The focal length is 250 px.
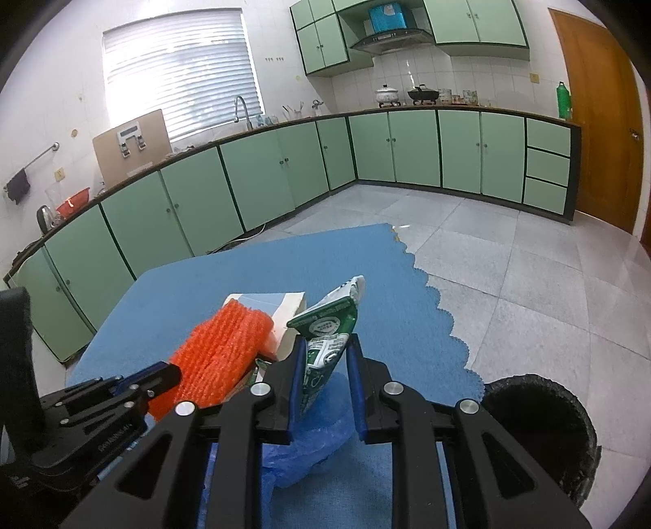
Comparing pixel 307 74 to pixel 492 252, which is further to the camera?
pixel 307 74

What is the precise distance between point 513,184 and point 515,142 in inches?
13.64

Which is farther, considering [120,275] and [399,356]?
[120,275]

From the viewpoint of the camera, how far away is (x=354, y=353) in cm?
10.5

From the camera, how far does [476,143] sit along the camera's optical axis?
1.480 metres

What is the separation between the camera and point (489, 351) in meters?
0.701

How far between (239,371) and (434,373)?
153 mm

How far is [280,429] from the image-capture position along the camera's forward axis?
0.065 m

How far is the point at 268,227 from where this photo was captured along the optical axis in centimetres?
199.0

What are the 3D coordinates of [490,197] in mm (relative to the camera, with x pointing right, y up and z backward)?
(1328, 645, -1640)

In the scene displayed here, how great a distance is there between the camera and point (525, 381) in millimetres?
315

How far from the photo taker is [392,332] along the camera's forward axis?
22.6cm

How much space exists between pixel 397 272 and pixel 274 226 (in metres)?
1.808

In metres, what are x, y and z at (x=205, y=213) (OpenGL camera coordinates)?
(-0.824, 0.429, -1.523)

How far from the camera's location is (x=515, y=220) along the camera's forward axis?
1389 millimetres

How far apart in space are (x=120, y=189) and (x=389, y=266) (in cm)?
157.3

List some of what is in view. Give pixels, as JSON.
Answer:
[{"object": "crumpled blue plastic bag", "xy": [309, 447]}, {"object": "black bin", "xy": [541, 427]}, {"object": "net", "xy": [228, 346]}]

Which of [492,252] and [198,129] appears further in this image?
[198,129]
